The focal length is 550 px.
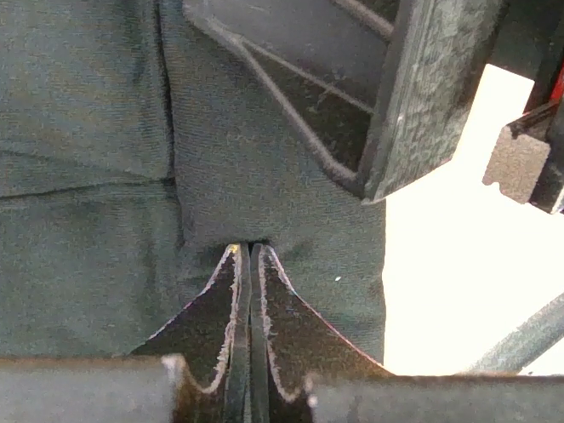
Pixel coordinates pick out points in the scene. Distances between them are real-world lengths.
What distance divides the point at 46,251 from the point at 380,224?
0.313 ft

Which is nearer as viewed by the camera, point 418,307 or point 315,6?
point 315,6

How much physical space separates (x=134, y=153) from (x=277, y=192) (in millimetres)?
39

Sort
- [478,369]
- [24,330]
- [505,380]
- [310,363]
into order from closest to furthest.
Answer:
[505,380], [310,363], [24,330], [478,369]

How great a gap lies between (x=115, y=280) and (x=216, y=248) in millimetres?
32

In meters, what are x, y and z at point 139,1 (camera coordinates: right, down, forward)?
(-0.037, -0.054, 0.138)

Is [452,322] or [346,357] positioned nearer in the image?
[346,357]

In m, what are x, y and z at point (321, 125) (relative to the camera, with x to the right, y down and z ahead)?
(0.007, -0.015, 0.094)

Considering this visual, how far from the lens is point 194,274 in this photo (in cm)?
15.6

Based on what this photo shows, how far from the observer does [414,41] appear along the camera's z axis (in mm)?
69

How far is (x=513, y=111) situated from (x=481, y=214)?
0.038 meters

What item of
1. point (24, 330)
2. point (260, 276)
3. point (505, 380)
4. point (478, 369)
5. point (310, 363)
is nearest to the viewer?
point (505, 380)

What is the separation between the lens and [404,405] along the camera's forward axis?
33 millimetres

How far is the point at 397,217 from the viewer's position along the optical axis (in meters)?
0.190

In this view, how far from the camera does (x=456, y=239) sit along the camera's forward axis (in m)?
0.200

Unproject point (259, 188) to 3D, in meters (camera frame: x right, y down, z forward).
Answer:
(-0.006, -0.006, 0.145)

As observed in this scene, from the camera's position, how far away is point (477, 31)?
78 mm

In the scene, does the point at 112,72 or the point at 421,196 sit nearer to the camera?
the point at 112,72

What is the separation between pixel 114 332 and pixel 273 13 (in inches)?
3.99

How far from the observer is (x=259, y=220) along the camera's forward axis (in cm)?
14.7

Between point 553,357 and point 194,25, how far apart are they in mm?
213

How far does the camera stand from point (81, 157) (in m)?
0.138

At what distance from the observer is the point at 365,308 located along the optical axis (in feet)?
0.563
